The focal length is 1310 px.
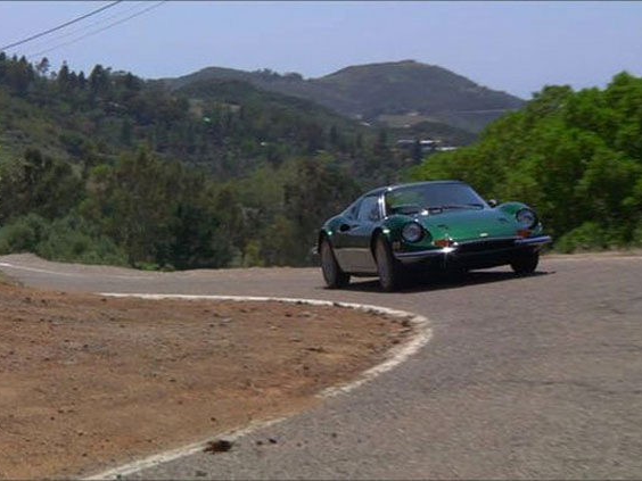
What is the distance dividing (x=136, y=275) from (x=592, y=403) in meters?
19.1

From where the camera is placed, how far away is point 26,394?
8.25 metres

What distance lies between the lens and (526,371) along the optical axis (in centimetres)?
930

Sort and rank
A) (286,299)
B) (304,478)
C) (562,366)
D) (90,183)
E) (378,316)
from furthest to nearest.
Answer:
(90,183), (286,299), (378,316), (562,366), (304,478)

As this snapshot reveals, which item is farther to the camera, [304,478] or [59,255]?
[59,255]

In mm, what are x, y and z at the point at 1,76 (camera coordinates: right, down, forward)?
(-18440, -9467, 75358)

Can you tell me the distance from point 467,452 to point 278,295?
9521mm

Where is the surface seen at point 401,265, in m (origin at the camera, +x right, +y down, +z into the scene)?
(0.93, 0.29, 15.22)

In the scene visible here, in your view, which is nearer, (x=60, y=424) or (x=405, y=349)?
(x=60, y=424)

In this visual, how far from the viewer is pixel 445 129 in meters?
57.7

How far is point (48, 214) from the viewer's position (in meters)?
58.1

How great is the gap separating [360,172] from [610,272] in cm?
5496

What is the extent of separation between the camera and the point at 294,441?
7.38 meters

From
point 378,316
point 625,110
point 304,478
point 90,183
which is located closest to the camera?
point 304,478

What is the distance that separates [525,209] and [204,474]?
378 inches

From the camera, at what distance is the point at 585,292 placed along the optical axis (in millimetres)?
13091

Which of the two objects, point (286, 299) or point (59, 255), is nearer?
point (286, 299)

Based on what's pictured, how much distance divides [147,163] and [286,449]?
5326cm

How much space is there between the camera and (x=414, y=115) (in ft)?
225

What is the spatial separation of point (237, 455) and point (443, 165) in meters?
22.4

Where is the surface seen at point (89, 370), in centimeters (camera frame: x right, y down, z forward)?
(-160, 89, 900)

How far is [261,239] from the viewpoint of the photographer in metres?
59.3

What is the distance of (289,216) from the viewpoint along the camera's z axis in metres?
57.4
